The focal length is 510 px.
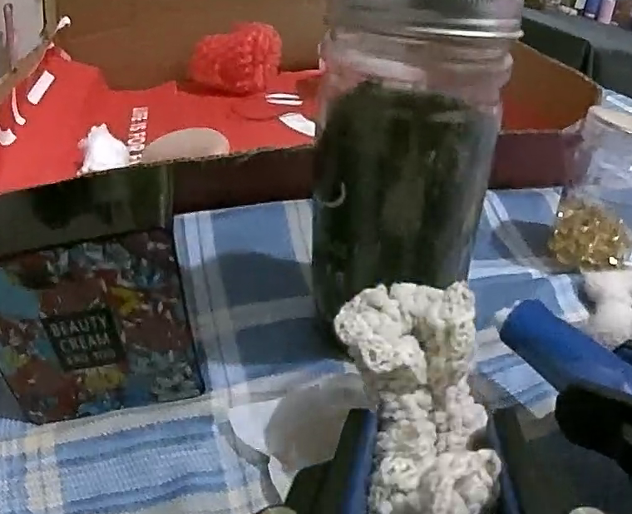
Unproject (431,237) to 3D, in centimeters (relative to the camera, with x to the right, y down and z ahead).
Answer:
(3.5, -0.6, 15.2)

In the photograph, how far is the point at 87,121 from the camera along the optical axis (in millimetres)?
353

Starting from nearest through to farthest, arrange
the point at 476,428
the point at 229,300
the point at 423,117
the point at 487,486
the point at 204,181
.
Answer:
the point at 487,486
the point at 476,428
the point at 423,117
the point at 229,300
the point at 204,181

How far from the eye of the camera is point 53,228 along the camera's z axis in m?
0.13

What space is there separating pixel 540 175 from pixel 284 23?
287mm

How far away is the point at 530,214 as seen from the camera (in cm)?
26.6

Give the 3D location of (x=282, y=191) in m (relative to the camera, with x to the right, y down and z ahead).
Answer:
(-0.017, -0.032, 0.247)

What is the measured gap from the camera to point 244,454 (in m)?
0.15

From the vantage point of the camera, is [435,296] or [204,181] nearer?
[435,296]

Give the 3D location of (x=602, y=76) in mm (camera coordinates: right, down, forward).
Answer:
(485, -332, 757)

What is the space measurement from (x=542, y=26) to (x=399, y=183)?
90.4 centimetres

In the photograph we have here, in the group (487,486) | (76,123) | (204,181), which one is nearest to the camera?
(487,486)

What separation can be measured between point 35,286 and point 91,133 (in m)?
0.19

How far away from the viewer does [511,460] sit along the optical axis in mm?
90

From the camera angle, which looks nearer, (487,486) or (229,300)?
(487,486)

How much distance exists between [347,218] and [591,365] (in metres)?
0.08

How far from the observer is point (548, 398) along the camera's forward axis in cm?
16.3

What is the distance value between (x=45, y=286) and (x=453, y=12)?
5.06 inches

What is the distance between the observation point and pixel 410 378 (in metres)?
0.11

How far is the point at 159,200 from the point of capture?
0.468 feet

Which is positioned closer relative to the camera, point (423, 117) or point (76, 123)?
point (423, 117)

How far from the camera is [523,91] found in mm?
340

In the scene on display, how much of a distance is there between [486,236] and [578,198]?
0.170ft
